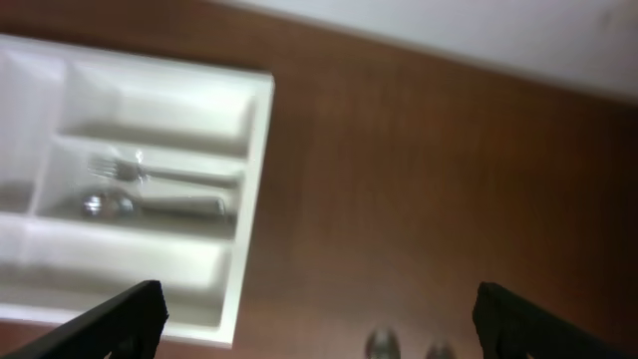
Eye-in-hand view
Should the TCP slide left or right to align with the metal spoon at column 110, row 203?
Left

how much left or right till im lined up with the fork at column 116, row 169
27.5cm to the left

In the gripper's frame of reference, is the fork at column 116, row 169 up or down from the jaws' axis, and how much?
9.9cm down

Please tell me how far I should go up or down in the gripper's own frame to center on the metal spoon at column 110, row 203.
13.8cm down

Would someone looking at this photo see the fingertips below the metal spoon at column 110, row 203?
Yes

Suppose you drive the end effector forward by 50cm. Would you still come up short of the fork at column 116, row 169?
No

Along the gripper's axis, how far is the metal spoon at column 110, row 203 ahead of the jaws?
30.2cm

